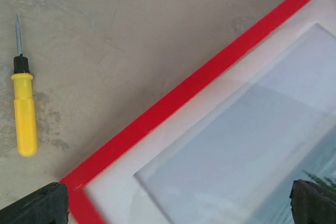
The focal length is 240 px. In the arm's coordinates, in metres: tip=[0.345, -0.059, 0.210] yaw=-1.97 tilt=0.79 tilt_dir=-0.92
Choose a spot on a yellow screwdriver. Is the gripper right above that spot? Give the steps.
Yellow screwdriver: at (24, 123)
Going straight down, the gripper lands at: (104, 175)
Error right in the image ≈ -0.079 m
Error up in the image ≈ 0.050 m
Image right, in the arm's axes = (cos(yaw), sin(yaw)) = (cos(-1.97), sin(-1.97)) = (-0.389, -0.921)
Image up, in the arm's axes = (-sin(yaw), cos(yaw)) = (0.921, -0.389)
Move = error right · image right + error up · image up = -0.079 · (-0.389, -0.921) + 0.050 · (0.921, -0.389) = (0.077, 0.053) m
Target = tip + move = (0.345, -0.059) + (0.077, 0.053) = (0.422, -0.006) m
Distance to move = √(0.077² + 0.053²) = 0.093 m
Lined up (within 0.02 m)? 0.093 ≥ 0.02, so no
